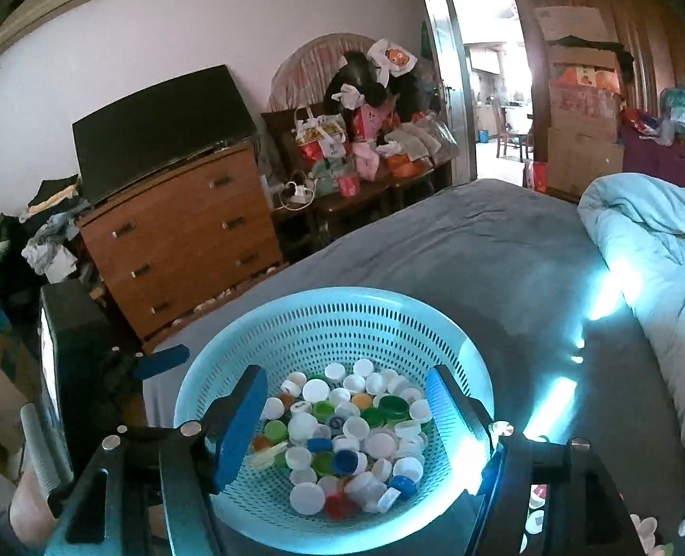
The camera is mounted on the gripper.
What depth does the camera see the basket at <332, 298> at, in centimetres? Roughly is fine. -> Around 42cm.
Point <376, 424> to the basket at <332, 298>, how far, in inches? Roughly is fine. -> Around 7in.
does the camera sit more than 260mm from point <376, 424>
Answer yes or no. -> Yes
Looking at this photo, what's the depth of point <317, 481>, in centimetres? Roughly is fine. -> Close to 27cm.
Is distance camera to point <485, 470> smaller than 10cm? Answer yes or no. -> Yes
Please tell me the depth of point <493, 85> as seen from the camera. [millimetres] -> Somewhere near 3578mm.
